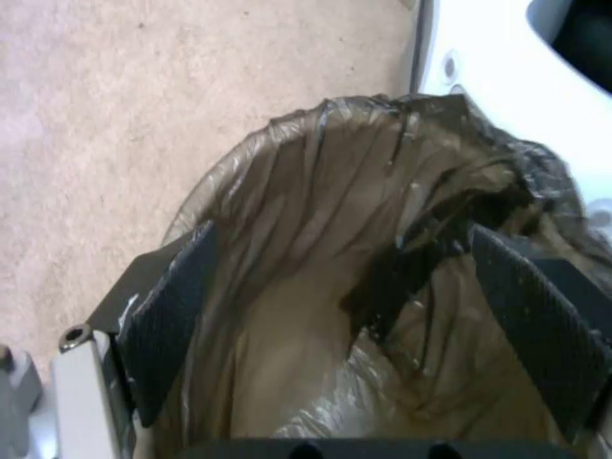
**Compare the depth of pixel (433, 132) and pixel (366, 189). Which is farther? Tell me briefly.**
Pixel (366, 189) is the more distant one.

**What's the distance from my viewpoint to pixel (303, 410)? Tell me briefly.**
Approximately 34.9 centimetres.

**Between pixel (72, 65) and pixel (481, 31), what's closest to the camera? Tell me briefly.**
Pixel (481, 31).

**Is pixel (18, 343) in excess of 80 centimetres from the lens?**
Nope.

